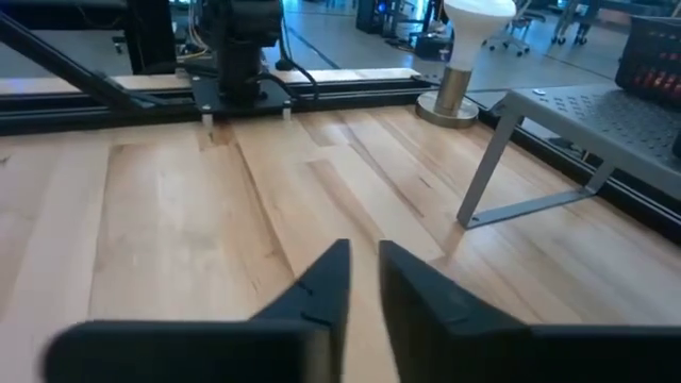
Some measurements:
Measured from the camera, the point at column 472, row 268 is 297 millimetres away.
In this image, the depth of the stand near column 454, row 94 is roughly 523 millimetres.
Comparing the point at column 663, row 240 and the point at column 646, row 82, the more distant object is the point at column 663, row 240.
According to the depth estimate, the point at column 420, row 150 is 462 millimetres from the camera.
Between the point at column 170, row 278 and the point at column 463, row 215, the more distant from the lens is the point at column 463, row 215.
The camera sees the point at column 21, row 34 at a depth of 336 millimetres.
